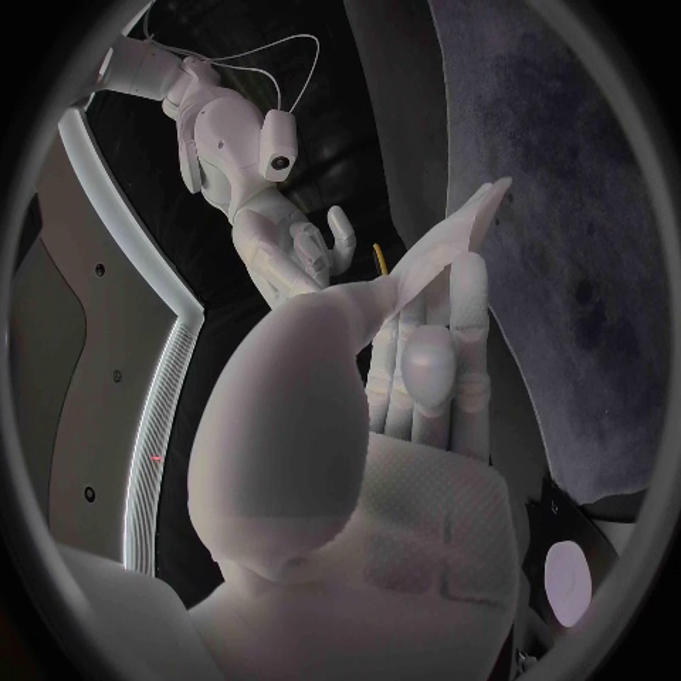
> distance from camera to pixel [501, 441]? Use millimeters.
approximately 203mm
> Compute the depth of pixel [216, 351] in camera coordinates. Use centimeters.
approximately 110.5cm
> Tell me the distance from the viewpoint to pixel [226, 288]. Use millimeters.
approximately 1283mm
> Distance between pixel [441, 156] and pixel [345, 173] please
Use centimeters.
approximately 83.5cm
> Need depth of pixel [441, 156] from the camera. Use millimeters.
approximately 196mm
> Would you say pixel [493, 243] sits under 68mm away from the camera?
no
